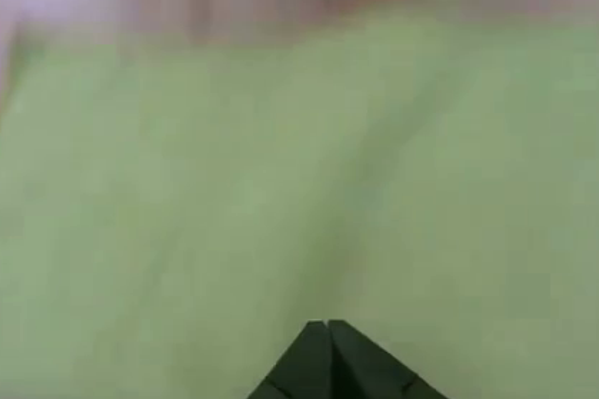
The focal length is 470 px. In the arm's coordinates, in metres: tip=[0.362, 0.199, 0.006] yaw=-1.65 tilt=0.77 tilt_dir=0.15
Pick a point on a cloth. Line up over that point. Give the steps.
Cloth: pixel (248, 213)
Going straight down, the gripper lands at: (332, 355)
Error right in the image ≈ -0.026 m
Error up in the image ≈ 0.047 m
Image right, in the arm's axes = (cos(yaw), sin(yaw)) = (cos(-1.65), sin(-1.65)) = (-0.079, -0.997)
Image up, in the arm's axes = (-sin(yaw), cos(yaw)) = (0.997, -0.079)
Move = error right * image right + error up * image up = -0.026 * (-0.079, -0.997) + 0.047 * (0.997, -0.079) = (0.049, 0.022) m
Target = tip + move = (0.362, 0.199) + (0.049, 0.022) = (0.411, 0.221) m
Distance to move = sqrt(0.049^2 + 0.022^2) = 0.054 m
Lined up before the move (within 0.02 m)? 0.054 >= 0.02, so no
